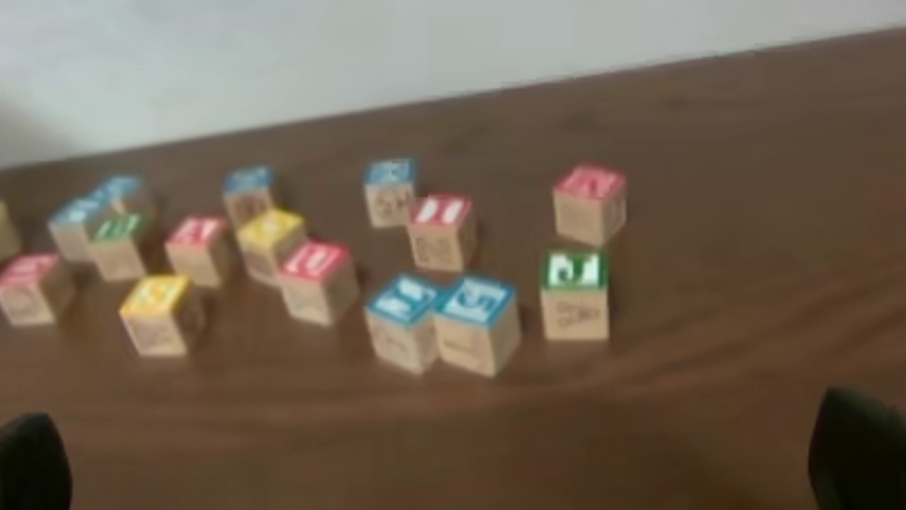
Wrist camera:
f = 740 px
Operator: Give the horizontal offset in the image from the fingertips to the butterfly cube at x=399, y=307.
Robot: Left: 12 mm.
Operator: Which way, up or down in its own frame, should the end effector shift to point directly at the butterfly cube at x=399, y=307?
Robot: Down.
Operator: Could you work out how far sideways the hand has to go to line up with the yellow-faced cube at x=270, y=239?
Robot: Left: 87 mm.
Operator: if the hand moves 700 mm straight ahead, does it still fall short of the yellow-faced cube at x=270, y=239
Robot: Nope.
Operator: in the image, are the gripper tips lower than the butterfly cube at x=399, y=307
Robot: Yep.
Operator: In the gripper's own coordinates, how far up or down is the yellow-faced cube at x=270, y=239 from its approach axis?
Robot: Down: 120 mm.
